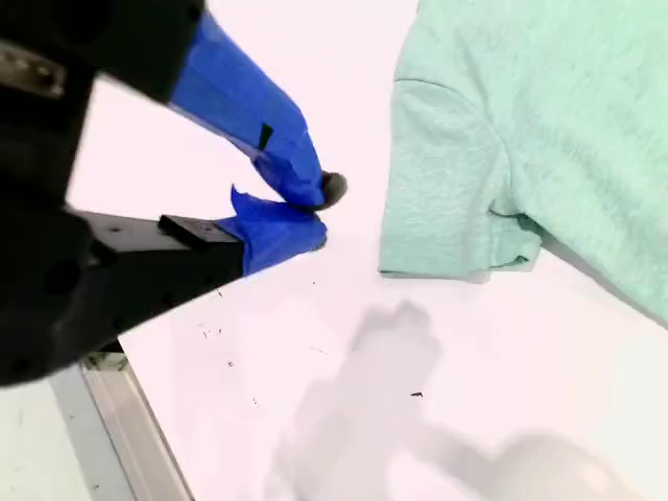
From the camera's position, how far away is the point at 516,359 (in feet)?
0.489

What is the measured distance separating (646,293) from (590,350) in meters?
0.025

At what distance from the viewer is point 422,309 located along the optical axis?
175 mm

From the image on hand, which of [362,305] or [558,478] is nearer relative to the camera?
[558,478]

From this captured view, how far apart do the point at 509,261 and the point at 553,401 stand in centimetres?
5.0

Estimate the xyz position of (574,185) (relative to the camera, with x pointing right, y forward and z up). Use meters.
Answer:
(0.081, 0.140, 0.024)

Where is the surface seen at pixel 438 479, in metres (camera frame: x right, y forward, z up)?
(0.039, 0.157, -0.086)

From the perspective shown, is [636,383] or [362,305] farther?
[362,305]

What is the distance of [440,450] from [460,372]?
0.102ft

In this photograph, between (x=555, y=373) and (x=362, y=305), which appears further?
(x=362, y=305)

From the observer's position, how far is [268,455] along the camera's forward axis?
20.8 cm

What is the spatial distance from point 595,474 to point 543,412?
2.2 cm

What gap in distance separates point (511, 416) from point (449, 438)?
0.026m

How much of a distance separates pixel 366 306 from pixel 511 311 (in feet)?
0.211

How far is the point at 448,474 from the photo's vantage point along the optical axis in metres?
0.155

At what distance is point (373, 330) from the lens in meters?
0.187

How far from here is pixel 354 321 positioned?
19.4 centimetres

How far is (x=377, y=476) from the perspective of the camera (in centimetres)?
17.2

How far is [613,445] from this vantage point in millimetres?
127

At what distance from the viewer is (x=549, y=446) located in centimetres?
13.8

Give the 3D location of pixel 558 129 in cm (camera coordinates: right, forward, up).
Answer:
(7.8, 14.4, 4.5)
